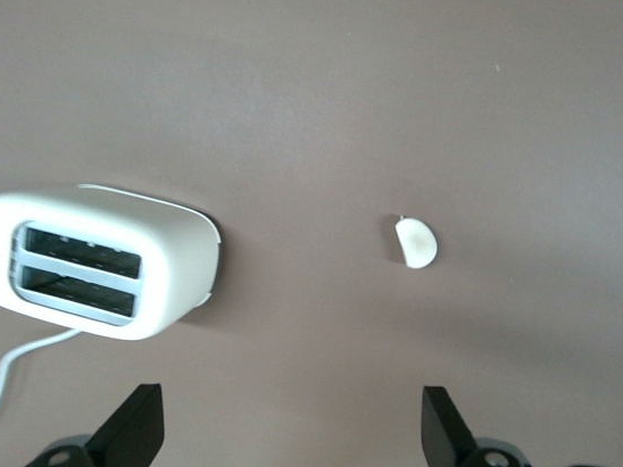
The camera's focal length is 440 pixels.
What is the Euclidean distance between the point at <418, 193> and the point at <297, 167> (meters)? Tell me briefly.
Roughly 0.159 meters.
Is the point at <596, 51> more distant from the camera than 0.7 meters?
No.
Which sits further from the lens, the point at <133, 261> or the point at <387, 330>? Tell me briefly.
the point at <387, 330>
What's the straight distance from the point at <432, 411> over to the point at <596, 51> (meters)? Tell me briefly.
About 0.545 meters.
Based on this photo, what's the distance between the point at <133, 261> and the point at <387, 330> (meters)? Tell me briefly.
Around 0.328 meters.
